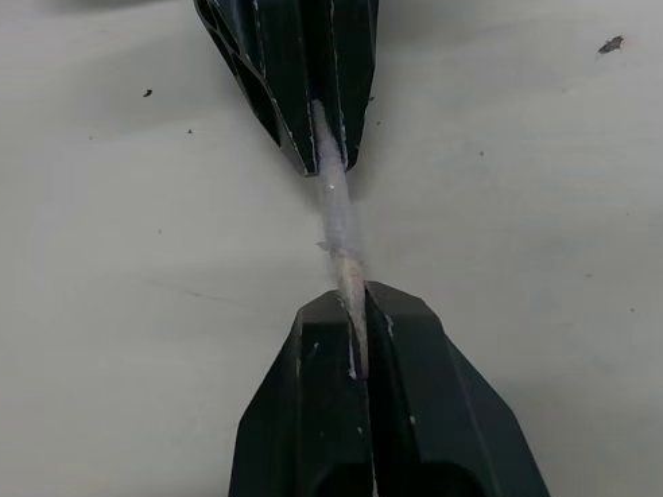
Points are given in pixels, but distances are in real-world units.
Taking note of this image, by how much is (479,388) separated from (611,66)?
0.292 ft

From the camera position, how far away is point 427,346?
2.85 inches

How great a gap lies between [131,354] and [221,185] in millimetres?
38

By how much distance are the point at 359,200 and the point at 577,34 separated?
6.7 cm

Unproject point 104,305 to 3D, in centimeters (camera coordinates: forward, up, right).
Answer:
(9.8, -1.1, -4.4)

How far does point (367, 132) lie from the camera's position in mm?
112

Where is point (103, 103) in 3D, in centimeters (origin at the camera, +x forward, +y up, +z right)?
(11.7, 3.3, -5.2)

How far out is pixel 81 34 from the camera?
0.412 feet

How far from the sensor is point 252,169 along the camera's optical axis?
0.359ft

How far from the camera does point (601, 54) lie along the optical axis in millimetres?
121

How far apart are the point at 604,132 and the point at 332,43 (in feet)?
0.20

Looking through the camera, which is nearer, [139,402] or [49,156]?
[139,402]

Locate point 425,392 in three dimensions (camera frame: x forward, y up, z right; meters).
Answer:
(0.065, -0.018, 0.012)

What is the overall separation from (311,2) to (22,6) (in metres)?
0.08

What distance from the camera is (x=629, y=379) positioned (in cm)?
9.2

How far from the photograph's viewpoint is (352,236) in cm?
10.2

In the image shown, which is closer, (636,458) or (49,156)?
(636,458)

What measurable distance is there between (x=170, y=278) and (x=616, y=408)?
8.3cm

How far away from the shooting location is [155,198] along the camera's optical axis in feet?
0.35

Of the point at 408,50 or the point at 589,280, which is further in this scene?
the point at 408,50

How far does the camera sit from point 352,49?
9.6 centimetres
